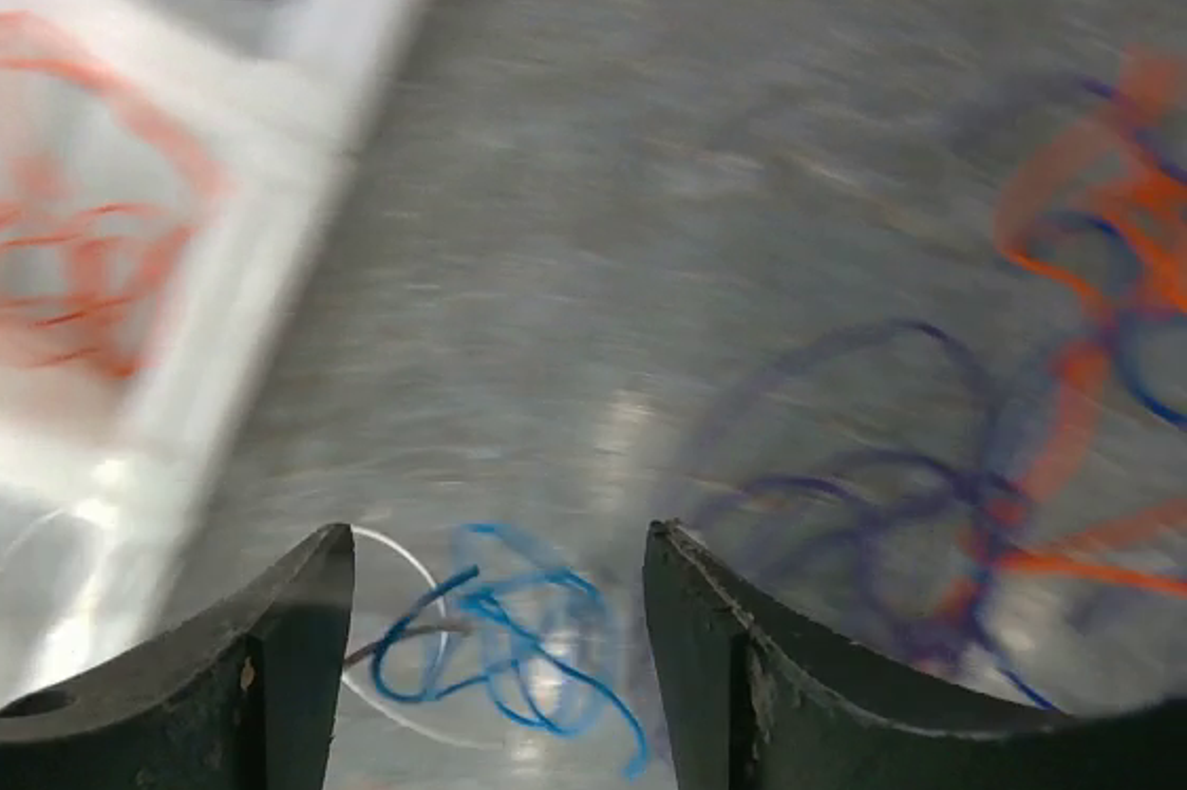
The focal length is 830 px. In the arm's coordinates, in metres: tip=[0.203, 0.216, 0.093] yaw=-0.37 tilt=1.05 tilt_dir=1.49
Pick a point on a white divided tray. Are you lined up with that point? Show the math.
White divided tray: at (62, 151)
Going straight down, the gripper lands at: (638, 540)
Error right in the image ≈ -0.235 m
Error up in the image ≈ 0.160 m
Image right, in the arm's axes = (cos(yaw), sin(yaw)) = (cos(-0.37), sin(-0.37)) = (0.932, -0.362)
Image up, in the arm's axes = (-sin(yaw), cos(yaw)) = (0.362, 0.932)
Move = error right · image right + error up · image up = -0.235 · (0.932, -0.362) + 0.160 · (0.362, 0.932) = (-0.161, 0.234) m
Target = tip + move = (0.203, 0.216) + (-0.161, 0.234) = (0.042, 0.450) m
Length of the move = √((-0.161)² + 0.234²) = 0.284 m
Lined up (within 0.02 m)? 0.284 ≥ 0.02, so no
